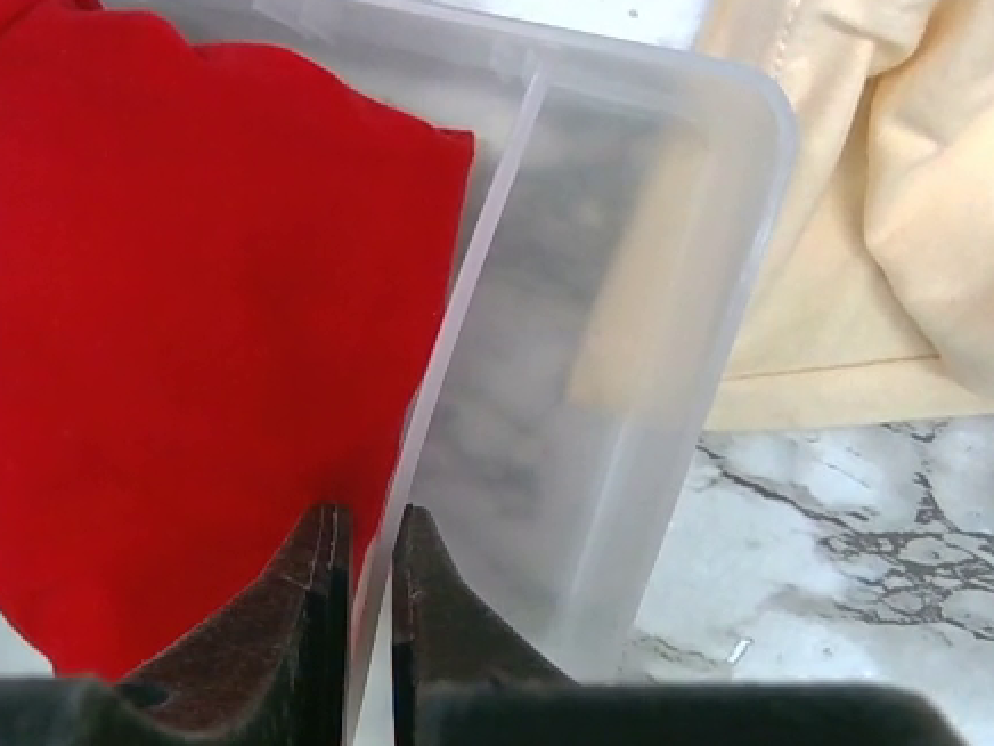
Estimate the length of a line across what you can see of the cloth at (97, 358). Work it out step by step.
Physical size ≈ 9.8 cm
Opposite edges: (15, 626), (193, 46)
Apparent size = sqrt((193 - 15)^2 + (626 - 46)^2) = 607 px
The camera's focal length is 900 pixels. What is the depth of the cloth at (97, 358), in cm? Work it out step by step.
Distance = focal length * physical size / apparent size = 900 * 9.8 / 607 = 14.5 cm
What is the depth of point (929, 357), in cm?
15.7
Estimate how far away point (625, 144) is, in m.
0.158
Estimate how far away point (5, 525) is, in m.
0.145
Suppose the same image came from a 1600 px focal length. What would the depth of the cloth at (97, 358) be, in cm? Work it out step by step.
Distance = focal length * physical size / apparent size = 1600 * 9.8 / 607 = 25.8 cm
